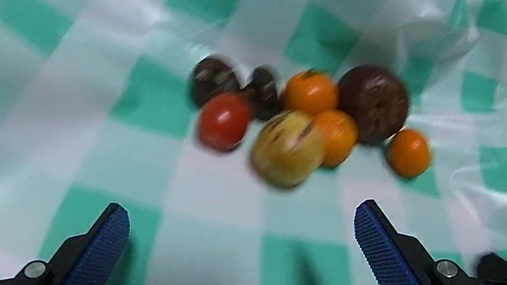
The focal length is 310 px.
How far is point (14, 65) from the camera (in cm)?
13.5
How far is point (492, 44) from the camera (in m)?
0.264
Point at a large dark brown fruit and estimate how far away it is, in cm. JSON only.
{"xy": [374, 103], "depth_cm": 22.2}
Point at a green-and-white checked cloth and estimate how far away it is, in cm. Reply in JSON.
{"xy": [42, 33], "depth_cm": 15.8}
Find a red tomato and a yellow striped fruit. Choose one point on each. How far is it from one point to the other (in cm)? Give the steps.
Red tomato: pixel (223, 122), depth ≈ 18.9 cm
Yellow striped fruit: pixel (286, 149), depth ≈ 17.2 cm
Difference across the image ≈ 4.0 cm
Depth difference = 18.9 - 17.2 = 1.7 cm
Total distance = √(difference across the image² + depth difference²) = √(4.0² + 1.7²) = 4.3 cm
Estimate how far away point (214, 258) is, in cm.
14.5
